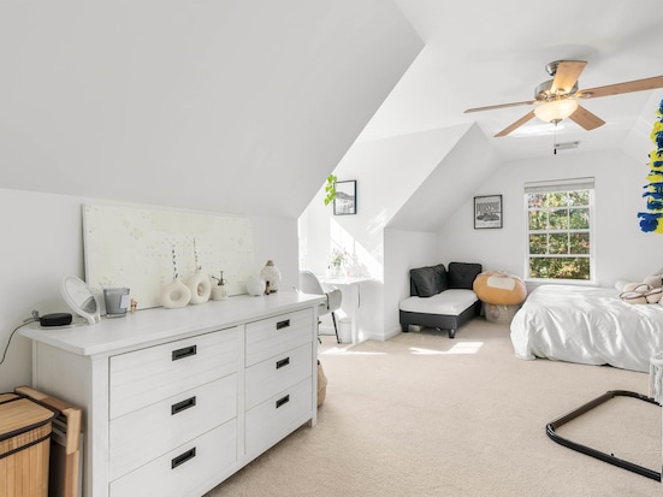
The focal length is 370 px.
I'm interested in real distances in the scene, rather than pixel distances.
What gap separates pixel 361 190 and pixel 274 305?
2.86 meters

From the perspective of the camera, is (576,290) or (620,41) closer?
(620,41)

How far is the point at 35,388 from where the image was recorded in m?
1.49

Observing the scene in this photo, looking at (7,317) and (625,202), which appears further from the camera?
(625,202)

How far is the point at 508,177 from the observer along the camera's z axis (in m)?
5.60

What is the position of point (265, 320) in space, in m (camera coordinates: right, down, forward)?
(-0.34, 0.38, 1.93)

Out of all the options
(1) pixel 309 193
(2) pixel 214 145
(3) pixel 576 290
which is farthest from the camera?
(3) pixel 576 290

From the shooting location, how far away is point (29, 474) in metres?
1.17

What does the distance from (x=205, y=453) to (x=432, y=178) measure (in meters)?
3.61

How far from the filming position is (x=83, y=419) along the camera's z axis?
126 centimetres

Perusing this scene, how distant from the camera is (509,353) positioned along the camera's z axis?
3806 mm

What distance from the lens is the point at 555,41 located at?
2315mm

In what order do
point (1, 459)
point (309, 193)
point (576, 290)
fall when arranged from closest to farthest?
point (1, 459)
point (309, 193)
point (576, 290)

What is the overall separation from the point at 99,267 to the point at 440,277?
184 inches

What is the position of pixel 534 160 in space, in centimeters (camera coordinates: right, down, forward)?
(306, -132, 539)

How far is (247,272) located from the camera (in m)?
2.57

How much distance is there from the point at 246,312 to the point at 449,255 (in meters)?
4.87

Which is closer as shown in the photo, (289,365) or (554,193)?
(289,365)

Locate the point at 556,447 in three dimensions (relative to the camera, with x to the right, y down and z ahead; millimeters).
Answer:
(1281, 1129, 2020)

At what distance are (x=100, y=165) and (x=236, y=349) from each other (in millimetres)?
1036

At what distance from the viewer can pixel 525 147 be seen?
480 cm

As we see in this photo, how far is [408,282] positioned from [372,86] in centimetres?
318

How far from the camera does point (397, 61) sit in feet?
7.61
